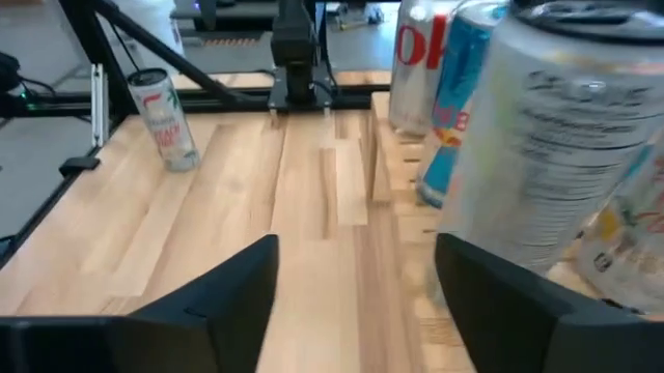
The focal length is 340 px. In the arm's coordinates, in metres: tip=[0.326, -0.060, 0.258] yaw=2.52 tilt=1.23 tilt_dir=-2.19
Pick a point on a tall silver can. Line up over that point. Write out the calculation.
Tall silver can: pixel (565, 136)
Going straight down, the gripper lands: below the picture
Error right in the picture ~ 0.065 m
Error up in the picture ~ 0.021 m
Picture right, in the arm's axes = (cos(yaw), sin(yaw)) = (cos(2.52), sin(2.52)) = (-0.813, 0.582)
Picture up, in the arm's axes = (-sin(yaw), cos(yaw)) = (-0.582, -0.813)
Move = error right * picture right + error up * picture up = 0.065 * (-0.813, 0.582) + 0.021 * (-0.582, -0.813) = (-0.065, 0.021) m
Target = tip + move = (0.326, -0.060) + (-0.065, 0.021) = (0.261, -0.039) m
Distance to move = sqrt((-0.065)**2 + 0.021**2) = 0.068 m
Lined up before the move (within 0.02 m)? 0.068 >= 0.02, so no
